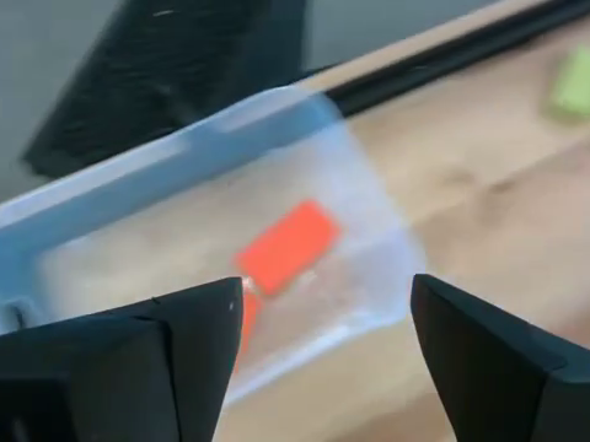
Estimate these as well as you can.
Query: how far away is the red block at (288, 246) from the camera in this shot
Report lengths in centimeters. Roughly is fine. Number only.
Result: 24
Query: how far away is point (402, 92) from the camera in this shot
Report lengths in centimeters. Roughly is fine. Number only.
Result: 31
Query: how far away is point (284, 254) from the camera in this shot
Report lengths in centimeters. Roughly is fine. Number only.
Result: 24
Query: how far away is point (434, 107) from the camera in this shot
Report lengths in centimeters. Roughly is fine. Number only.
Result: 31
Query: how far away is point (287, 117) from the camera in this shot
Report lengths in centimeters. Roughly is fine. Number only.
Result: 24
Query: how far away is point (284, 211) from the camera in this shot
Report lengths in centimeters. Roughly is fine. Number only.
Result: 28
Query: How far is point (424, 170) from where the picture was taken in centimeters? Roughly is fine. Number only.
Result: 30
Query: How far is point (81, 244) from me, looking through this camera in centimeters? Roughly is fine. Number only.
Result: 27
